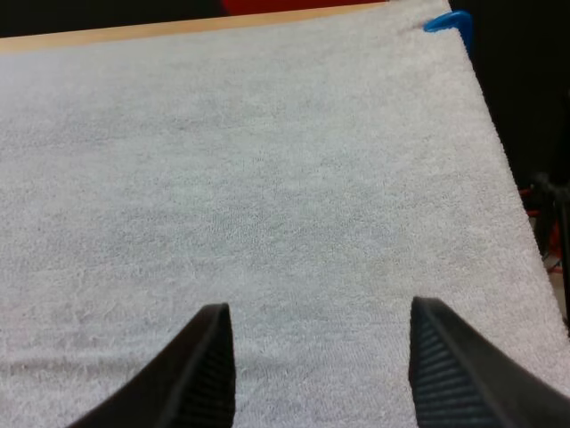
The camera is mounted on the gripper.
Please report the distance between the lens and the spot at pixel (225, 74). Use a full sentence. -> As far as I can tell, the spot at pixel (225, 74) is 0.602m from the camera.
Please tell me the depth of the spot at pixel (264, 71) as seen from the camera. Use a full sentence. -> Along the camera's viewing axis, the spot at pixel (264, 71) is 0.597m out.
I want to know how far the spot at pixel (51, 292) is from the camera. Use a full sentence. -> Looking through the camera, the spot at pixel (51, 292) is about 0.411m away.
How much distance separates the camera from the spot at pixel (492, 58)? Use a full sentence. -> The spot at pixel (492, 58) sits 0.893m from the camera.
